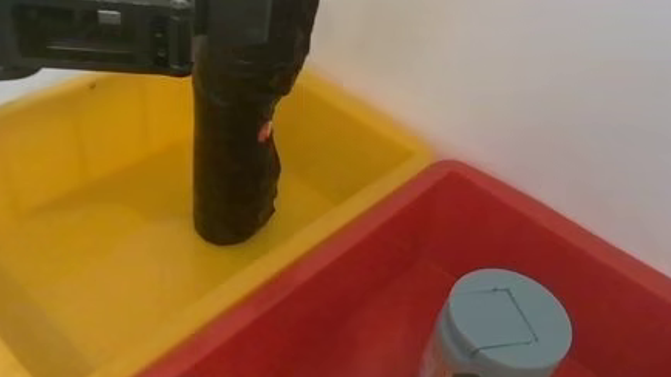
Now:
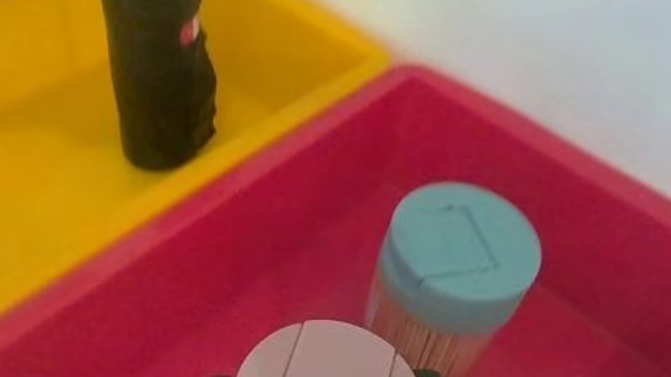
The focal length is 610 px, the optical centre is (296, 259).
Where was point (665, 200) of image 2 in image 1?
[670, 281]
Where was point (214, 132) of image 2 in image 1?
[274, 211]
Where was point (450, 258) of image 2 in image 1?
[498, 333]
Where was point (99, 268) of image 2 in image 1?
[210, 337]
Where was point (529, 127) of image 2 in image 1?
[552, 217]
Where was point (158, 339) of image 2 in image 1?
out of view
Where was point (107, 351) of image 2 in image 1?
out of view
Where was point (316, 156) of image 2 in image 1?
[374, 241]
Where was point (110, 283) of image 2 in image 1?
[218, 350]
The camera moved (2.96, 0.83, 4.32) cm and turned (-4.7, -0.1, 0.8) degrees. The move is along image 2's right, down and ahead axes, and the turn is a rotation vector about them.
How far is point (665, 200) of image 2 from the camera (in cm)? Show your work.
Match in image 1: (670, 281)
Lens distortion: small
Without the rotation = (670, 281) rotated by (4.7, 0.1, -0.8) degrees = (672, 226)
Parallax in y = 226 - 200 = 26 px
Pixels from centre = 226 - 259 = -33 px
Depth = (focal length * move down - pixels from centre * move ahead) / parallax = (610 * 0.83 - (-33) * 4.32) / 26 = (506.3 - (-142.56)) / 26 = 648.86 / 26 = 25.0 cm
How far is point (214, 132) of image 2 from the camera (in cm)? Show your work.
Match in image 1: (274, 211)
Lens distortion: small
Without the rotation = (274, 211) rotated by (4.7, 0.1, -0.8) degrees = (274, 161)
Parallax in x = 274 - 214 = 60 px
Pixels from centre = 274 - 296 = -22 px
Depth = (focal length * move right - pixels from centre * move ahead) / parallax = (610 * 2.96 - (-22) * 4.32) / 60 = (1805.6 - (-95.04)) / 60 = 1900.64 / 60 = 31.7 cm
